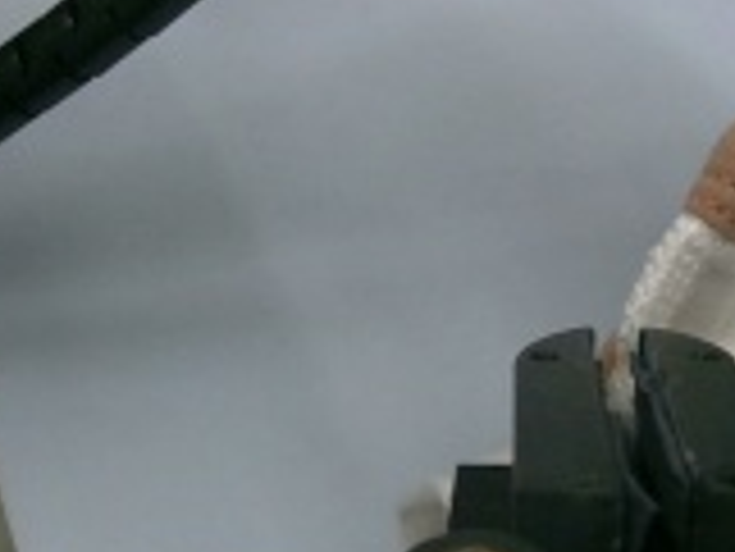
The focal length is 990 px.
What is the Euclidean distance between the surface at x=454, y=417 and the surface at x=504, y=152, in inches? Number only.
3.0
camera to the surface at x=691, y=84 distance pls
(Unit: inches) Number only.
9.8
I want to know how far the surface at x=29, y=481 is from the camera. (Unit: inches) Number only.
8.0
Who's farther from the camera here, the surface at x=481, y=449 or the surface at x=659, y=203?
surface at x=659, y=203
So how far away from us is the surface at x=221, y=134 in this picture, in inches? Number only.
10.2
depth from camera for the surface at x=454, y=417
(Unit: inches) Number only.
7.8
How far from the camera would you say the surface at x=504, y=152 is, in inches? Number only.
9.6
